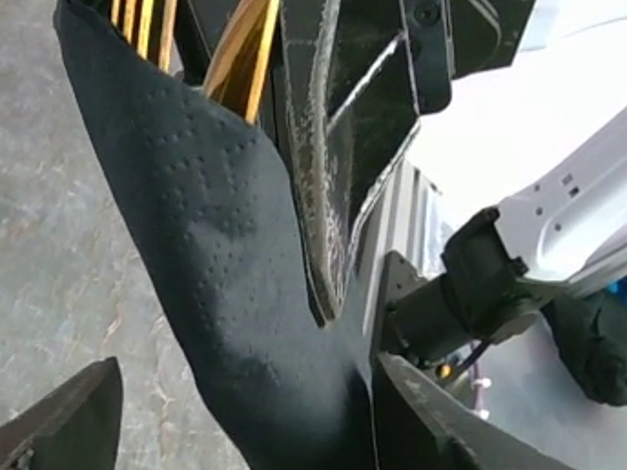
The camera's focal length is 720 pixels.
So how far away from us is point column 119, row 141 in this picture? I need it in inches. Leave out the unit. 3.4
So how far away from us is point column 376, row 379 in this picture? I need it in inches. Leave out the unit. 5.6
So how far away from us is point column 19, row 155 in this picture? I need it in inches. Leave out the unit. 17.1
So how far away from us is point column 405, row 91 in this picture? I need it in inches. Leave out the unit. 7.3
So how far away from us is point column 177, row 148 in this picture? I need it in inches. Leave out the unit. 3.4
